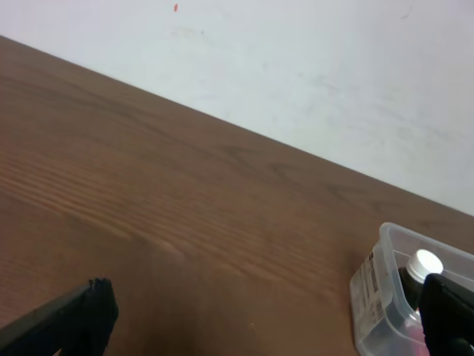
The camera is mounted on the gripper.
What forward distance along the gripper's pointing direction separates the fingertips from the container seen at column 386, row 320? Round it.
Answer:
14 cm.
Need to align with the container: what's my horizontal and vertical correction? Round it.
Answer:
12 cm to the right; 19 cm down.
